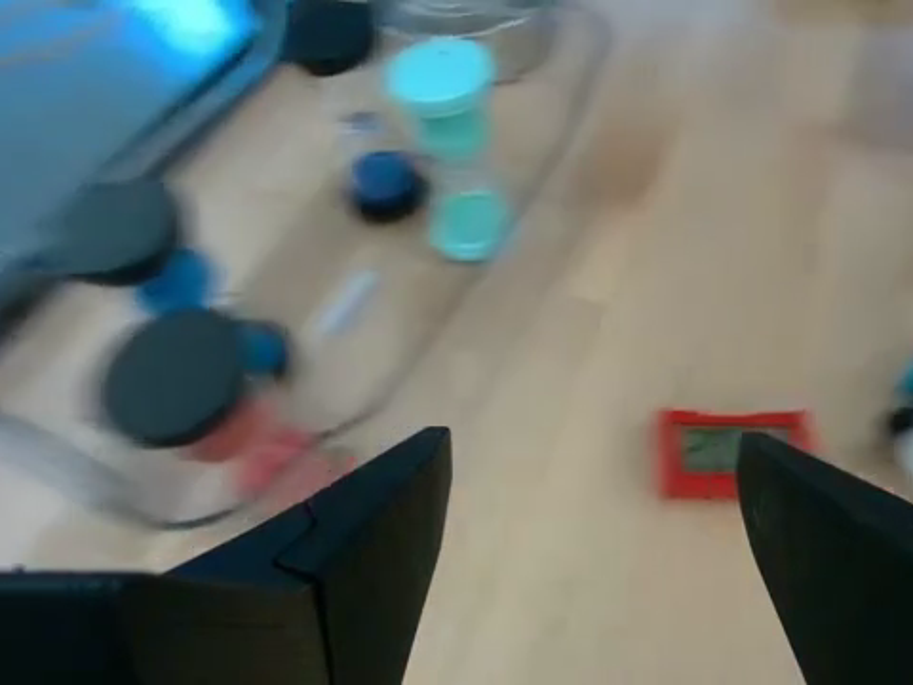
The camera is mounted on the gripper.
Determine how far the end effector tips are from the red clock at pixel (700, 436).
159 millimetres
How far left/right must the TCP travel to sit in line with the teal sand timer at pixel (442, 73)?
left by 49 millimetres
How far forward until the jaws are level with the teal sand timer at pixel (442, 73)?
182 millimetres
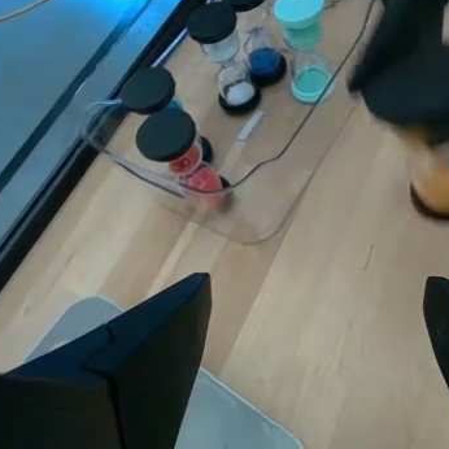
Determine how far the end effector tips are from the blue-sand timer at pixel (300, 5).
320 millimetres
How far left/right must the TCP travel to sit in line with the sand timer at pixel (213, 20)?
left by 67 millimetres
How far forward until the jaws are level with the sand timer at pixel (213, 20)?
310 millimetres
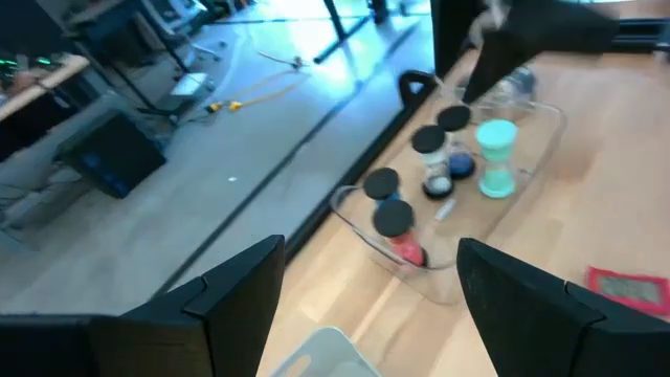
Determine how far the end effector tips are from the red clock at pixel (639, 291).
360 millimetres
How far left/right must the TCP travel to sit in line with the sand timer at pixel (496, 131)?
right by 176 millimetres
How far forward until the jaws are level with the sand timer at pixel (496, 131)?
304 millimetres
